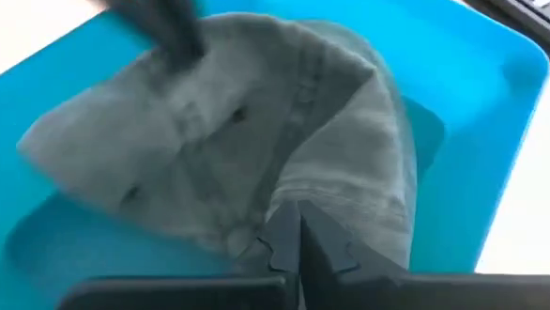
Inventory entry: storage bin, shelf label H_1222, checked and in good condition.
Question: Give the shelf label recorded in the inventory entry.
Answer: H_1222

Question: depth from camera for the grey hat seen at column 252, row 131
Measure in cm. Answer in a sentence.
Answer: It's roughly 16.6 cm from the lens.

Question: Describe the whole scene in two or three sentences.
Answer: A grey fabric hat lies crumpled on a bright blue tray, which rests on a white surface. Dark gripper parts reach in from the top and bottom of the view, and the picture is somewhat blurry.

Question: Looking at this photo, what's the depth of the spot at column 431, row 113 in cm? Tell me briefly.
Answer: 21.8 cm, roughly.

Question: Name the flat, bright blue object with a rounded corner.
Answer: A blue tray

Question: Is it the spot at column 313, row 74 or the spot at column 430, row 141 that's farther from the camera? Answer in a sentence.
Answer: I think the spot at column 430, row 141.

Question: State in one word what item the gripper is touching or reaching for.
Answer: Hat

